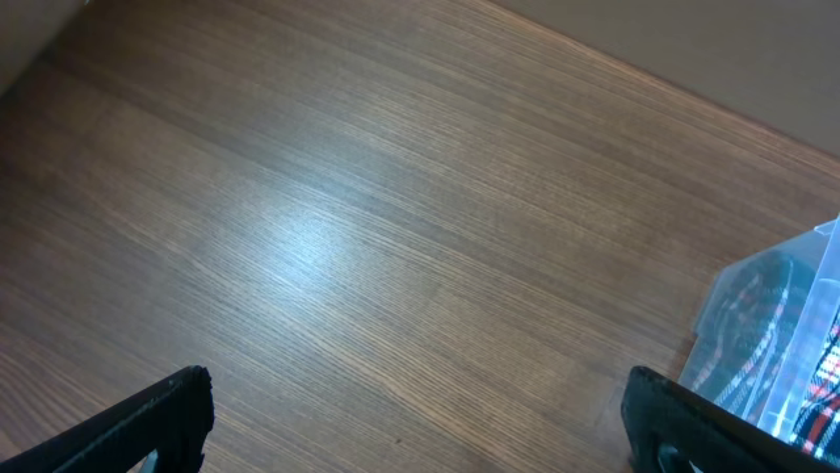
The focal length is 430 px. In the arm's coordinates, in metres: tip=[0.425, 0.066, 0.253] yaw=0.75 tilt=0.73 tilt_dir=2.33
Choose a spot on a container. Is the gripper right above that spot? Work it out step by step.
Container: at (792, 268)
Spot straight below the gripper: (423, 366)
Gap right in the image ≈ 0.233 m
Gap up in the image ≈ 0.061 m
Image right, in the arm's axes = (cos(yaw), sin(yaw)) = (cos(0.75), sin(0.75)) = (0.732, 0.682)
Image up, in the arm's axes = (-sin(yaw), cos(yaw)) = (-0.682, 0.732)
Move = gap right × image right + gap up × image up = 0.233 × (0.732, 0.682) + 0.061 × (-0.682, 0.732) = (0.129, 0.204) m
Target = tip + move = (0.425, 0.066) + (0.129, 0.204) = (0.554, 0.270) m
Length of the move = √(0.129² + 0.204²) = 0.241 m
Lined up (within 0.02 m)? 0.241 ≥ 0.02, so no
